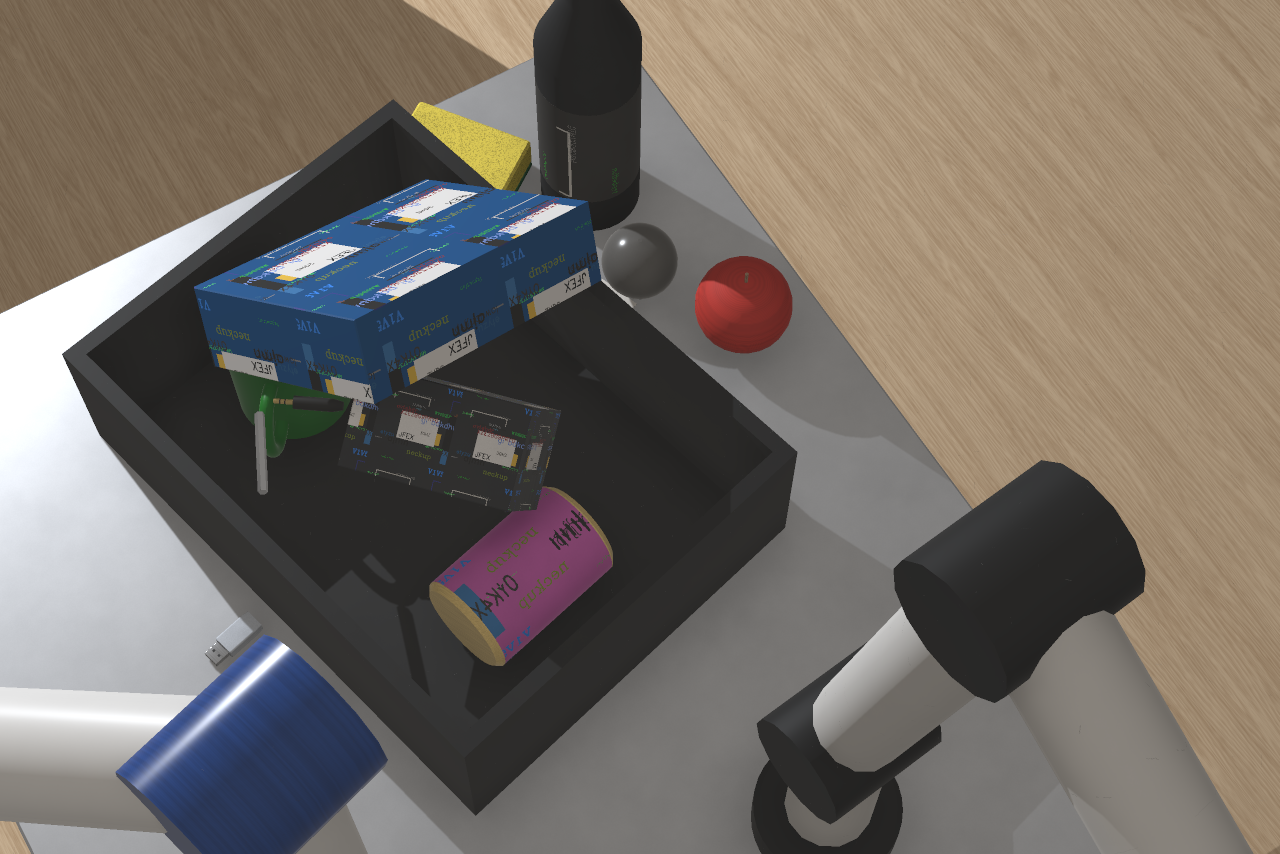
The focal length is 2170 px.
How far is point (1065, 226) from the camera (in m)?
2.390
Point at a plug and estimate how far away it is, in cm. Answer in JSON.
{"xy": [313, 403], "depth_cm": 148.1}
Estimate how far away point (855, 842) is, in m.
1.402
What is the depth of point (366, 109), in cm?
245.3
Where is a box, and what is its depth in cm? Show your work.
Location: (454, 443)
Edge pixels: (350, 413), (547, 464)
Apparent size = √((547 - 350)² + (464 - 413)²) = 203 px
Actual size ≈ 13.5 cm
Distance = focal length · actual size / apparent size = 2170 · 13.5 / 203 = 144.3 cm
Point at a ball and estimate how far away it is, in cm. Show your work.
Location: (639, 260)
Edge pixels: (640, 223), (640, 298)
Apparent size = 298 - 223 = 75 px
Actual size ≈ 5.5 cm
Distance = focal length · actual size / apparent size = 2170 · 5.5 / 75 = 159.1 cm
